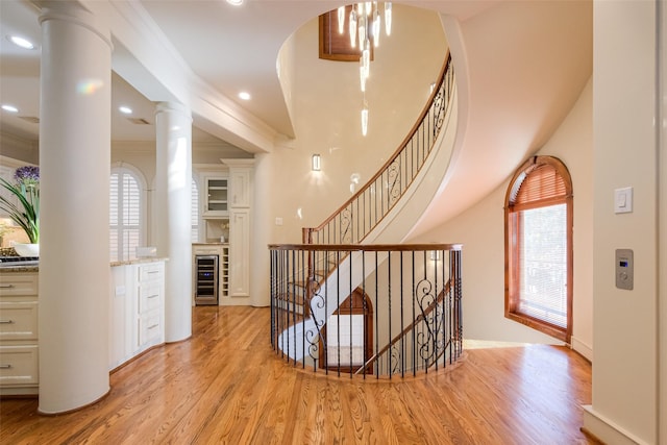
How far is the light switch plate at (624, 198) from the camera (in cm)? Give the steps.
Edges: (623, 187), (623, 213)
Physical size: about 13.5 cm
Size in pixels = 213 - 187 = 26 px
Focal length: about 320 px
Distance = focal length * physical size / size in pixels = 320 * 13.5 / 26 = 166.2 cm
